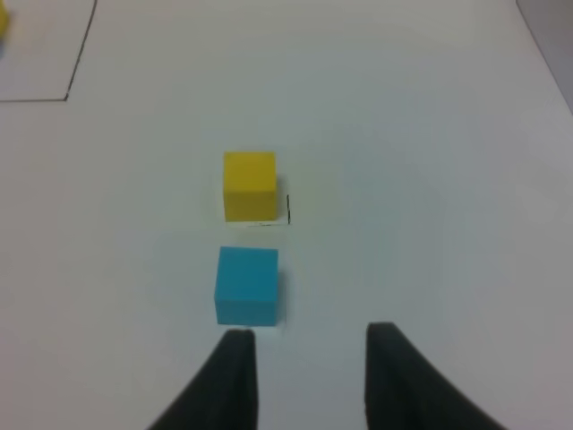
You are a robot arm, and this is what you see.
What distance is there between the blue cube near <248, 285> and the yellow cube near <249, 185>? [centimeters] 8.5 cm
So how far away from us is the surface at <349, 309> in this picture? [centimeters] 40.0 cm
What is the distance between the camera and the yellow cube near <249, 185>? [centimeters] 41.3 cm
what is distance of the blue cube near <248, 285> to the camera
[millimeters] 364 mm
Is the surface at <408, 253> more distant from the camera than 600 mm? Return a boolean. false
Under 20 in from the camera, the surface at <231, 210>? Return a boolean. true
